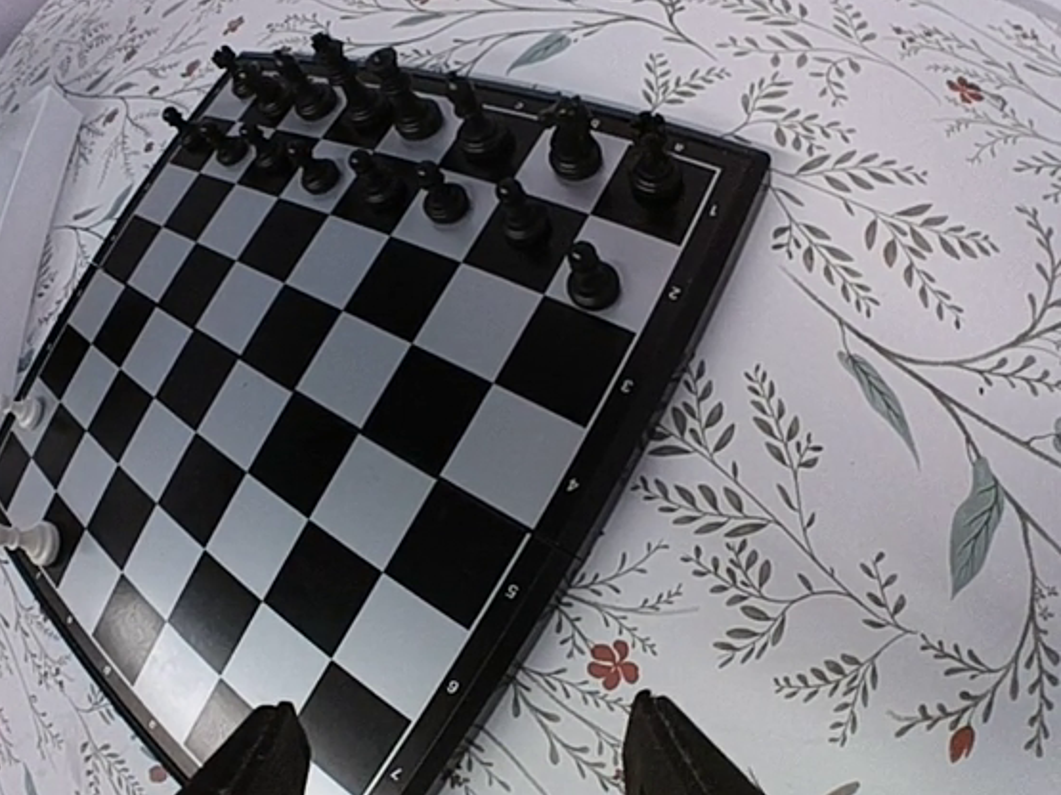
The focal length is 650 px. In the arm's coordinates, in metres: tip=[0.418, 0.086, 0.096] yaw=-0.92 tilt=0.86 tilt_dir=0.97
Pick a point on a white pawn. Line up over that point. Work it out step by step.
White pawn: pixel (39, 543)
Spot straight below the gripper: (566, 687)
Error right in the picture ≈ -0.211 m
Error up in the picture ≈ 0.045 m
Picture right, in the arm's axes = (cos(yaw), sin(yaw)) = (cos(-0.92), sin(-0.92)) = (0.606, -0.796)
Picture up, in the arm's axes = (-sin(yaw), cos(yaw)) = (0.796, 0.606)
Move = error right * picture right + error up * picture up = -0.211 * (0.606, -0.796) + 0.045 * (0.796, 0.606) = (-0.092, 0.195) m
Goal = tip + move = (0.418, 0.086) + (-0.092, 0.195) = (0.326, 0.281) m
Length of the move = sqrt((-0.092)^2 + 0.195^2) = 0.216 m
Lined up to begin with (within 0.02 m)? 0.216 >= 0.02, so no
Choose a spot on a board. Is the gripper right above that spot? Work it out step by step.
Board: pixel (337, 442)
Spot straight below the gripper: (566, 687)
Error right in the picture ≈ -0.066 m
Error up in the picture ≈ 0.077 m
Picture right, in the arm's axes = (cos(yaw), sin(yaw)) = (cos(-0.92), sin(-0.92)) = (0.606, -0.796)
Picture up, in the arm's axes = (-sin(yaw), cos(yaw)) = (0.796, 0.606)
Move = error right * picture right + error up * picture up = -0.066 * (0.606, -0.796) + 0.077 * (0.796, 0.606) = (0.021, 0.099) m
Goal = tip + move = (0.418, 0.086) + (0.021, 0.099) = (0.439, 0.185) m
Length of the move = sqrt(0.021^2 + 0.099^2) = 0.101 m
Lined up (within 0.02 m)? 0.101 >= 0.02, so no
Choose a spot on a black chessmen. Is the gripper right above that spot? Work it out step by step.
Black chessmen: pixel (417, 117)
Spot straight below the gripper: (566, 687)
Error right in the picture ≈ -0.034 m
Error up in the picture ≈ 0.196 m
Picture right, in the arm's axes = (cos(yaw), sin(yaw)) = (cos(-0.92), sin(-0.92)) = (0.606, -0.796)
Picture up, in the arm's axes = (-sin(yaw), cos(yaw)) = (0.796, 0.606)
Move = error right * picture right + error up * picture up = -0.034 * (0.606, -0.796) + 0.196 * (0.796, 0.606) = (0.135, 0.146) m
Goal = tip + move = (0.418, 0.086) + (0.135, 0.146) = (0.553, 0.232) m
Length of the move = sqrt(0.135^2 + 0.146^2) = 0.199 m
Lined up (within 0.02 m)? 0.199 >= 0.02, so no
